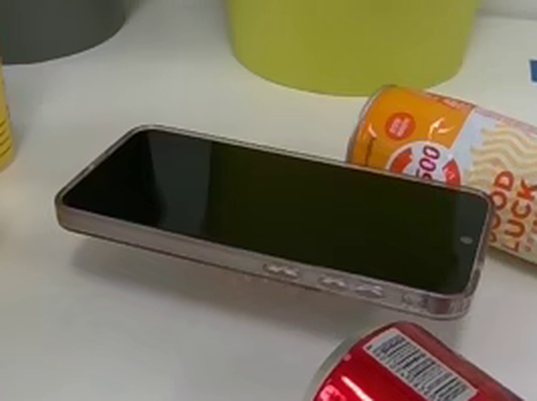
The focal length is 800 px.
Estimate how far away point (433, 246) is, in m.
0.287
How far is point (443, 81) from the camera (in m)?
0.502
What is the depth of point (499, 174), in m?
0.326
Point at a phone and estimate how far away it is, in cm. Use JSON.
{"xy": [428, 250], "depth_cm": 28.6}
